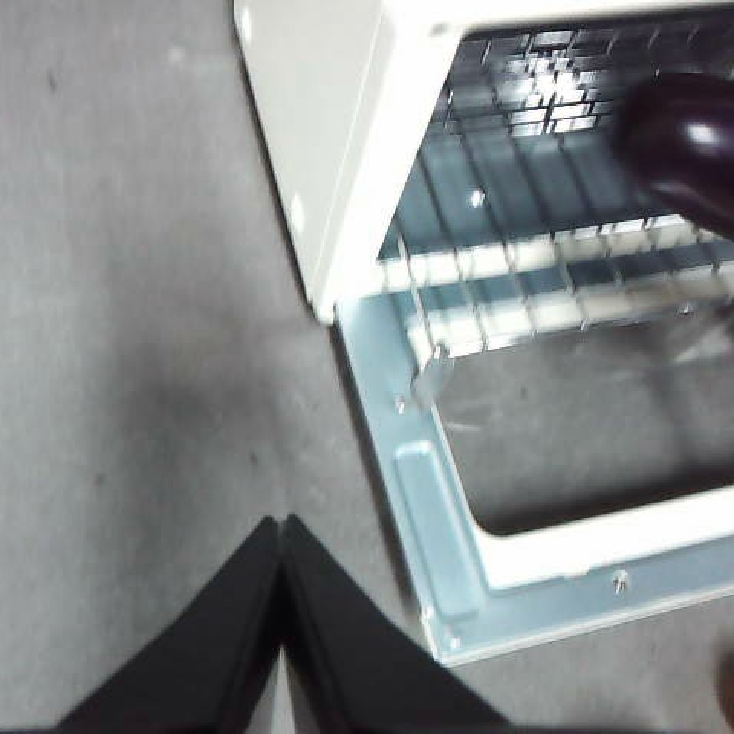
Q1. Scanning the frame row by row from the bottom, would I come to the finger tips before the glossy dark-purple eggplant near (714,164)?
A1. Yes.

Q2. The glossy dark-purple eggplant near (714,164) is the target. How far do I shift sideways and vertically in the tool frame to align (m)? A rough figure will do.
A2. It's 0.17 meters to the right and 0.05 meters up in the gripper's frame.

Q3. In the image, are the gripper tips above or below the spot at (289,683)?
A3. In the image, the gripper tips are above the spot at (289,683).

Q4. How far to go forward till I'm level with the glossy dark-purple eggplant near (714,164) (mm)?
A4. Around 189 millimeters forward.

